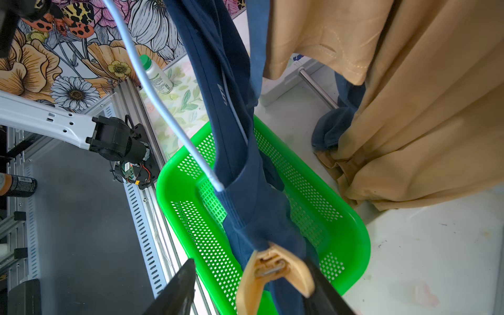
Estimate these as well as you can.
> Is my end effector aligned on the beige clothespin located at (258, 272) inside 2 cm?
yes
